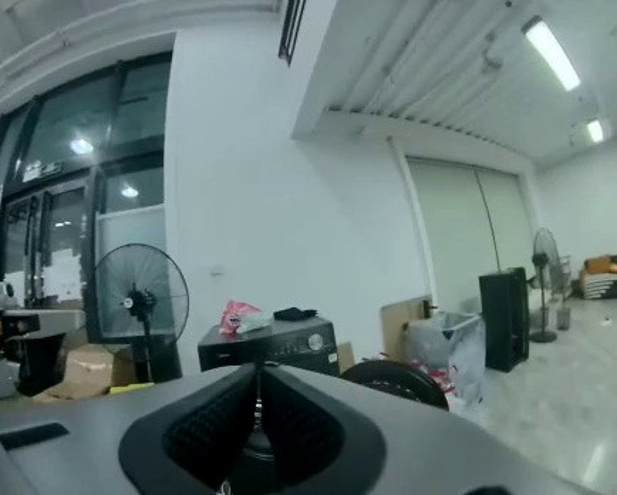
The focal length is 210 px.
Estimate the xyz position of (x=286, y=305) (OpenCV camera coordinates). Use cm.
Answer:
(-16.5, 45.4, 165.0)

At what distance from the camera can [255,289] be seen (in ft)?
5.23

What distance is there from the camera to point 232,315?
0.98 m

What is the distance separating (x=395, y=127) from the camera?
7.428 feet

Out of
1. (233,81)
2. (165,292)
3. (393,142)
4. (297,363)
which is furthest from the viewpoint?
(393,142)

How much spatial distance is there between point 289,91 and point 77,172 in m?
2.39

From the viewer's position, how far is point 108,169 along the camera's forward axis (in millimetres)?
1626

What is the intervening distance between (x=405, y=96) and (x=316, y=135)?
1015 mm

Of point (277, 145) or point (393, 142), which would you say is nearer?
point (277, 145)

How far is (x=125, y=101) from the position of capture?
1.84 meters

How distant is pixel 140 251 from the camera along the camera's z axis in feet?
3.86

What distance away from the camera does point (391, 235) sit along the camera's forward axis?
2070 millimetres

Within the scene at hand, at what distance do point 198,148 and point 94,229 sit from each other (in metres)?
1.35

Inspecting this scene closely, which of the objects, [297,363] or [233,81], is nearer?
[297,363]

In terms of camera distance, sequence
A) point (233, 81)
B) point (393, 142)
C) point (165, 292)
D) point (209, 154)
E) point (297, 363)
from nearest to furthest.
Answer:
point (297, 363) < point (165, 292) < point (209, 154) < point (233, 81) < point (393, 142)

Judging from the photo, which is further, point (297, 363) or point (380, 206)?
point (380, 206)

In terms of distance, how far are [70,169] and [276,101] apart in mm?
2392

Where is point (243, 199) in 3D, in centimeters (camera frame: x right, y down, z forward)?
(-52.0, -39.7, 168.0)

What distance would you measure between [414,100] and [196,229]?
248.5cm

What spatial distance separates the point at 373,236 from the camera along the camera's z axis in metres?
2.00

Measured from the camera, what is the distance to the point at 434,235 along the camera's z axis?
8.119 feet

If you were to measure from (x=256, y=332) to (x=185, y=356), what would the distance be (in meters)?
0.90

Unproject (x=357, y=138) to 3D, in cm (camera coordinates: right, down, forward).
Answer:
(54.4, -113.2, 216.0)
